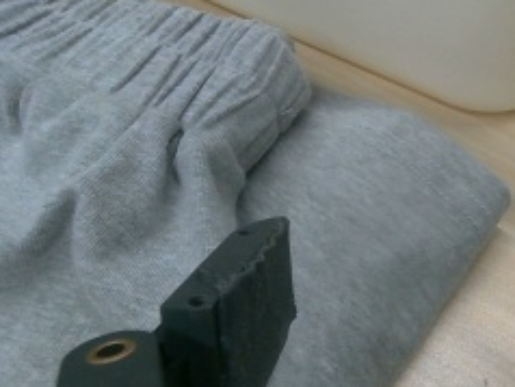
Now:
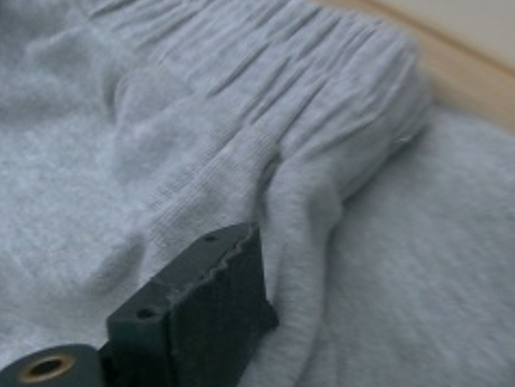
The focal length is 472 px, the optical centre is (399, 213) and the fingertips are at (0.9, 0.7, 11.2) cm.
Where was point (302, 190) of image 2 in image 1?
[203, 148]
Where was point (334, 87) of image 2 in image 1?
[221, 72]
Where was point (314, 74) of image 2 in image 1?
[204, 65]
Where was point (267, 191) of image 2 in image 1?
[175, 156]
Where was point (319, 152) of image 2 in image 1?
[214, 122]
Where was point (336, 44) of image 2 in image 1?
[219, 40]
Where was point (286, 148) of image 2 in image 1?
[186, 122]
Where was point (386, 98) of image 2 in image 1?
[266, 77]
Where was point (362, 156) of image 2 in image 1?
[253, 125]
